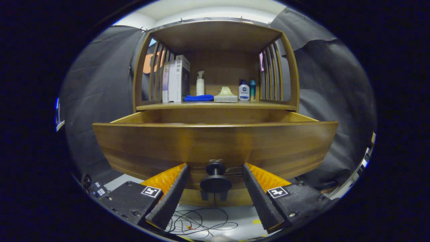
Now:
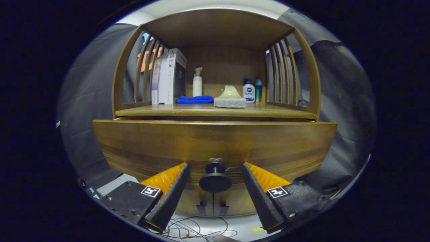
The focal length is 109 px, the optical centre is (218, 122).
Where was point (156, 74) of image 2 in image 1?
[165, 77]
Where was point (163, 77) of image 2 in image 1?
[171, 79]
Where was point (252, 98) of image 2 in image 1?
[247, 96]
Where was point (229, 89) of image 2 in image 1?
[224, 89]
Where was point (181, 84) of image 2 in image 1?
[186, 86]
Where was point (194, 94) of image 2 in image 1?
[197, 93]
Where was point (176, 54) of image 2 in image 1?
[182, 60]
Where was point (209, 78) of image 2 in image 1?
[210, 80]
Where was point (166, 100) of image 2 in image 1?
[175, 99]
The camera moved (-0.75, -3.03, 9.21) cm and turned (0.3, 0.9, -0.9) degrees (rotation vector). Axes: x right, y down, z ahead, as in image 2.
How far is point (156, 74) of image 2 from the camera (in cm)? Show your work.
Match in image 1: (165, 77)
Lens distortion: too large to triangulate
Depth ≈ 33.6 cm
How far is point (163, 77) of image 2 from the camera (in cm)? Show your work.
Match in image 1: (171, 79)
Lens distortion: too large to triangulate
Depth ≈ 34.0 cm
